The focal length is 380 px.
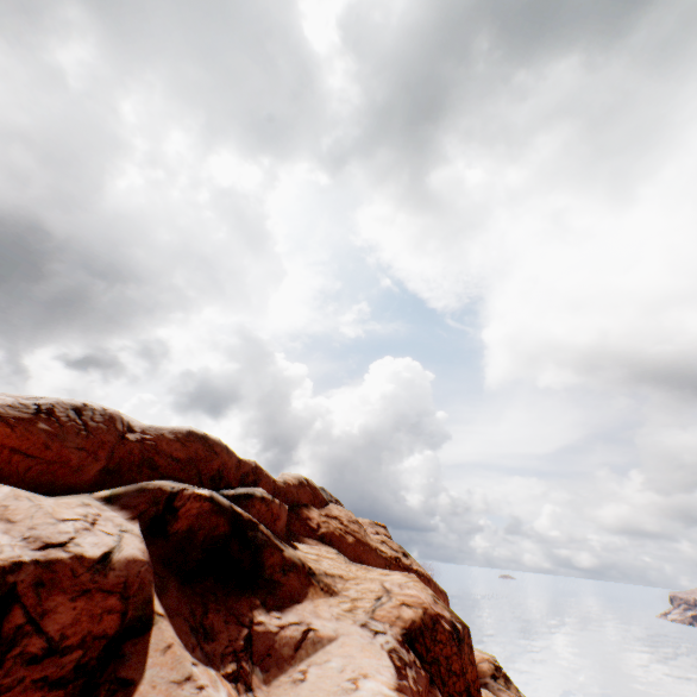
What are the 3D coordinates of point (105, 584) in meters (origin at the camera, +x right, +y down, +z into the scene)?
(-8.18, 8.02, 12.98)

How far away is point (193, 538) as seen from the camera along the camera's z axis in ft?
60.9

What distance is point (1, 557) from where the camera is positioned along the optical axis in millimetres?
11669

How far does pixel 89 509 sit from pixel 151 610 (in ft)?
19.5

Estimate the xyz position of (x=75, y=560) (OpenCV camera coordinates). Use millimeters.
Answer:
(-9177, 7214, 13007)

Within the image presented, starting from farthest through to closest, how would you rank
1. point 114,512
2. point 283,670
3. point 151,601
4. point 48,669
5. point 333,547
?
point 333,547, point 114,512, point 283,670, point 151,601, point 48,669

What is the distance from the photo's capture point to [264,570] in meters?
19.3

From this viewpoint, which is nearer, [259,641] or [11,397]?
[259,641]

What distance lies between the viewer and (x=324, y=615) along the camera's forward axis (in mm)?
17841

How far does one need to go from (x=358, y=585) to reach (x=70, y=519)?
1496cm

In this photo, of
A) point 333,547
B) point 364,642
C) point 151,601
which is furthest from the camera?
point 333,547

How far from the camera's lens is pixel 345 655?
1530 cm

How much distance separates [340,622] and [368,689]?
4.39m

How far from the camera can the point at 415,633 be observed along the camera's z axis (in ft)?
59.3

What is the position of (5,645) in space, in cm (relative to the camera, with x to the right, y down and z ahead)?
(-945, 824, 1067)

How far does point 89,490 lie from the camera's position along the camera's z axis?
2131 centimetres

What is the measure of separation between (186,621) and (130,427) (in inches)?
557

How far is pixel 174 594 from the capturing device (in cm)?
1537

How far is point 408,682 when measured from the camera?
14.3 m

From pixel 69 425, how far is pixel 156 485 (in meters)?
6.68

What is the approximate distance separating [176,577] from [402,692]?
10188 mm

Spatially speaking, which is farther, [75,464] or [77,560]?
[75,464]
